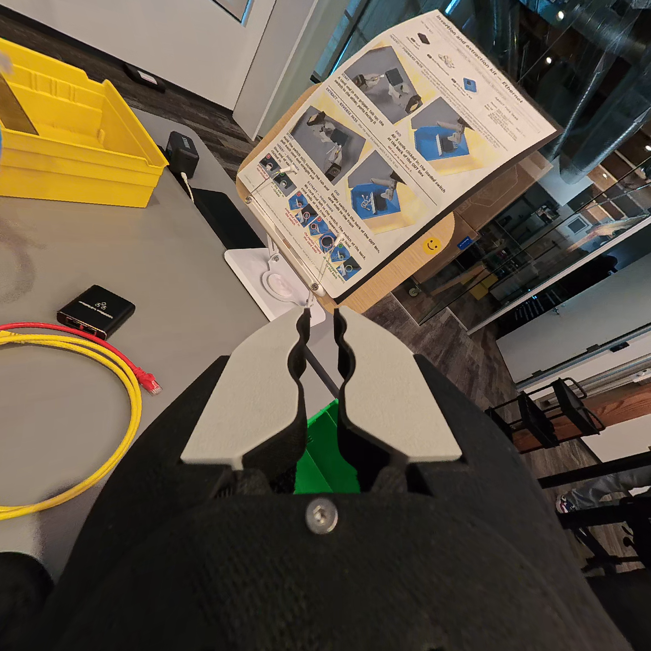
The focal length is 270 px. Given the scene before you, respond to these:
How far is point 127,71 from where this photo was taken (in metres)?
2.216

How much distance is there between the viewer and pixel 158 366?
359 millimetres

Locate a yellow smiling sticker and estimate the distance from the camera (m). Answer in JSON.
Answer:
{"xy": [431, 244], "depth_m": 0.399}

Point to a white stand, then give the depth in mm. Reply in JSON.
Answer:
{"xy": [257, 278], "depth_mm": 575}

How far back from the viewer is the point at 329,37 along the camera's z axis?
2769mm

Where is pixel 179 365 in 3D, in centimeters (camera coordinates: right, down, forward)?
(-20.1, 5.5, 37.6)

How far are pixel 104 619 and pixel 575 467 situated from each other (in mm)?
4634

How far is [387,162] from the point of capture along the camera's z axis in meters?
0.409

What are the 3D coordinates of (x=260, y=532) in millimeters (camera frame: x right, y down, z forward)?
(-11, 36, 48)

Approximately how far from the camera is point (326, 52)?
3.381 m

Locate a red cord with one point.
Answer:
(121,355)

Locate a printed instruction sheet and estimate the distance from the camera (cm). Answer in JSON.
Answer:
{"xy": [398, 148], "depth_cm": 40.5}

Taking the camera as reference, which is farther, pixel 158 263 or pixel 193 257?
pixel 193 257

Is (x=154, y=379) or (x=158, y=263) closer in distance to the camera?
(x=154, y=379)

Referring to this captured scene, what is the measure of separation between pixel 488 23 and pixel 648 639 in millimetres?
6521

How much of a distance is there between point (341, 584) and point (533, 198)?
21.132 feet

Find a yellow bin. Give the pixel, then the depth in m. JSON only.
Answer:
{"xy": [81, 155], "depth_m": 0.366}

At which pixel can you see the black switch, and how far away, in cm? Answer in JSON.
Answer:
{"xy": [97, 310], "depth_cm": 33.1}

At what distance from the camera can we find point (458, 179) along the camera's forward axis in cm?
38.5

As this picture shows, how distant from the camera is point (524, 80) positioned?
14.506ft

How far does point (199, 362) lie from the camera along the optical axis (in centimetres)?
39.6

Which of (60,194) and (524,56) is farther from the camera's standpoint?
(524,56)

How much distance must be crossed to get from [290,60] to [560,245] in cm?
431.1
